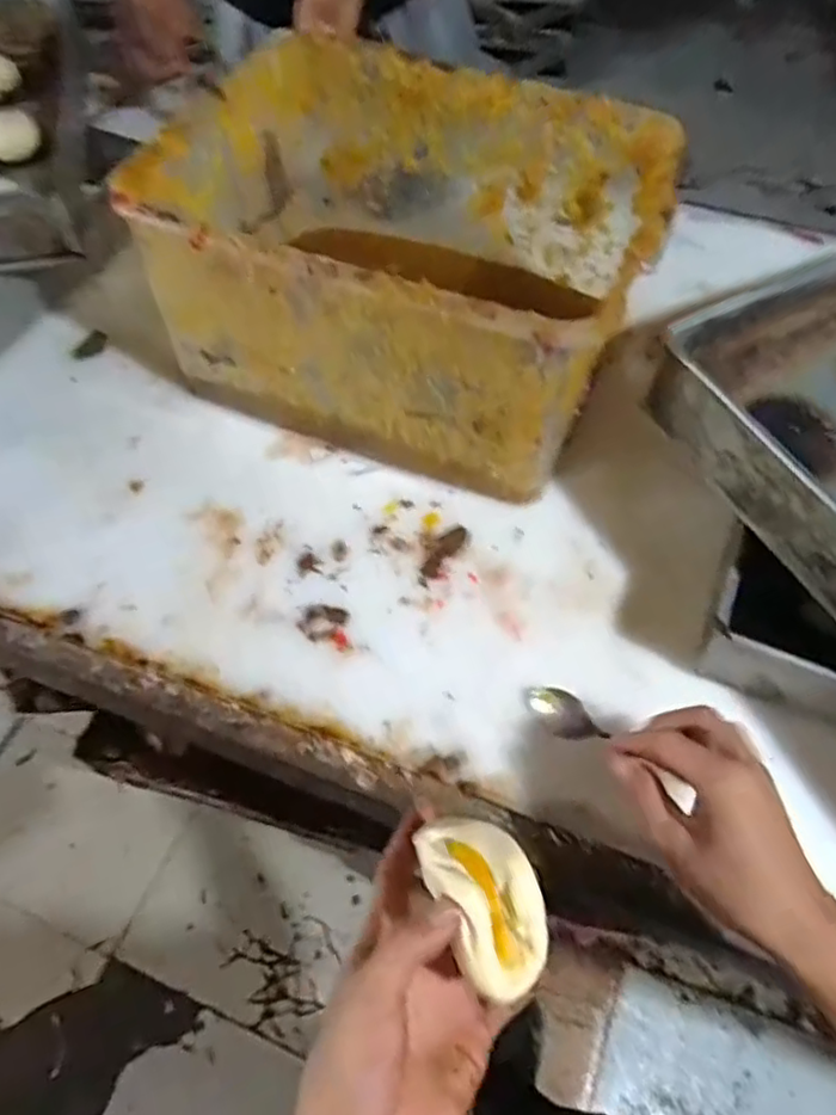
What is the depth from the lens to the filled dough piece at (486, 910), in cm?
32.2
